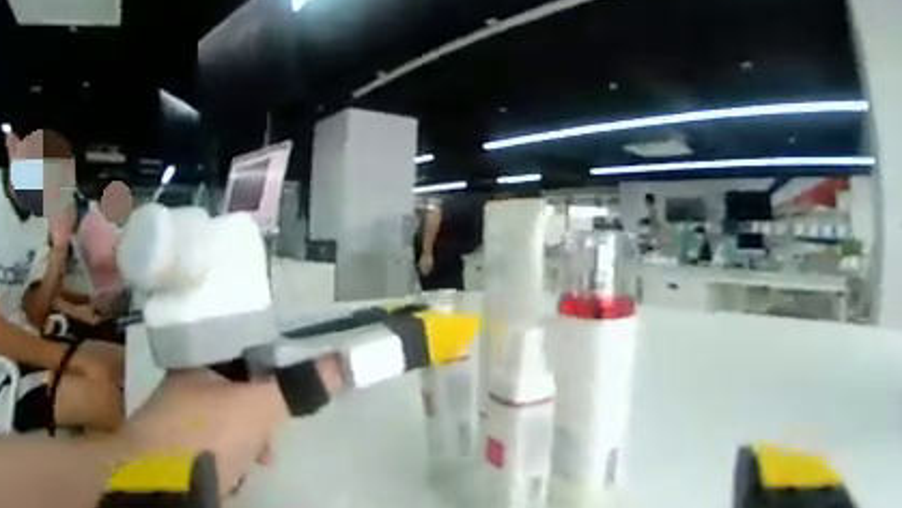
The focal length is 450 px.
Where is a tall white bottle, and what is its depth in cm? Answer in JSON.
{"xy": [519, 412], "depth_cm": 20.6}
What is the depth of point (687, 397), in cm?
45.6
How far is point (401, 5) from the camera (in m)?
3.15
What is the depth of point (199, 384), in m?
0.17
